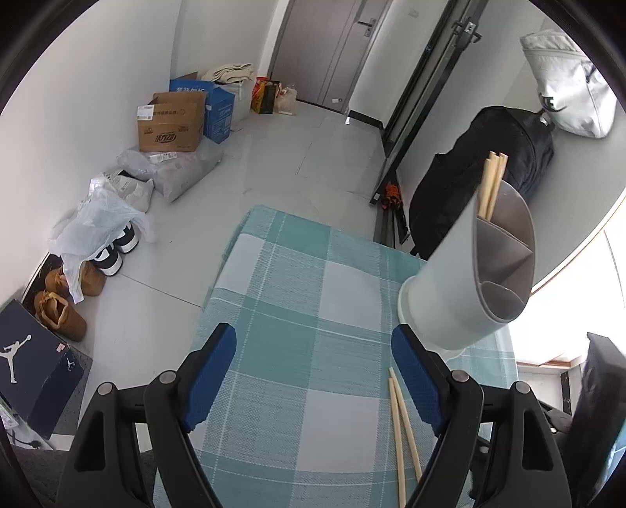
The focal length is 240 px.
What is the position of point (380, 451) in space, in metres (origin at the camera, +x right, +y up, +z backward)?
(0.060, -0.166, -0.162)

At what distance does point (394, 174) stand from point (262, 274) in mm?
1287

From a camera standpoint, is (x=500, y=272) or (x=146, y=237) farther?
(x=146, y=237)

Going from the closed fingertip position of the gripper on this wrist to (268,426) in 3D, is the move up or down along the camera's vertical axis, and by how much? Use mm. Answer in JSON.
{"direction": "down", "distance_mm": 91}

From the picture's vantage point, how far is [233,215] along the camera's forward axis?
2.767ft

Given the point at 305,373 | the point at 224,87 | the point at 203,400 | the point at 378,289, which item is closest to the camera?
the point at 203,400

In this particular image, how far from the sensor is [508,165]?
310 mm

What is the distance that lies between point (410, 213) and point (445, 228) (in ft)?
0.572

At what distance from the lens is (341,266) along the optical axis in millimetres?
278

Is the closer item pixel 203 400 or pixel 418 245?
pixel 203 400

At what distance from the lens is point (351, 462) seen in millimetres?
152

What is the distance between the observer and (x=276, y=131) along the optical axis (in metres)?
1.369

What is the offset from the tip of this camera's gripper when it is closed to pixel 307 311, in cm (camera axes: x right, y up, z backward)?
(-0.4, -0.8, -10.1)

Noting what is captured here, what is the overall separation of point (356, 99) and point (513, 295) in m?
2.388

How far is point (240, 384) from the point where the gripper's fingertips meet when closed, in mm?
92

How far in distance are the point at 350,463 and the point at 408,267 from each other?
253mm

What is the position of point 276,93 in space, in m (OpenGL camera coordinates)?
(-0.263, 1.280, -1.434)

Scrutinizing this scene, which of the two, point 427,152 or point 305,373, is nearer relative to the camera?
point 305,373

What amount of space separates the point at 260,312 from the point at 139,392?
154 millimetres

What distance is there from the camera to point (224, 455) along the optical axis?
13.1cm

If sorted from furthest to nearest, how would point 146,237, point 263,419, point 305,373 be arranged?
1. point 146,237
2. point 305,373
3. point 263,419

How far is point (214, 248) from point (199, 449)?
2.238 ft

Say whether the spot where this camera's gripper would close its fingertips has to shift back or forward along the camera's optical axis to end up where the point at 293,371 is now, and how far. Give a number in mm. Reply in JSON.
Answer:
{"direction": "forward", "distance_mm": 62}

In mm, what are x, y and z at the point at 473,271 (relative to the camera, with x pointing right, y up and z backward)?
(125, -4, -156)

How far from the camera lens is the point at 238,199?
35.37 inches

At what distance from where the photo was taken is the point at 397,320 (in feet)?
0.841

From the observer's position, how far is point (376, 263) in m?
0.299
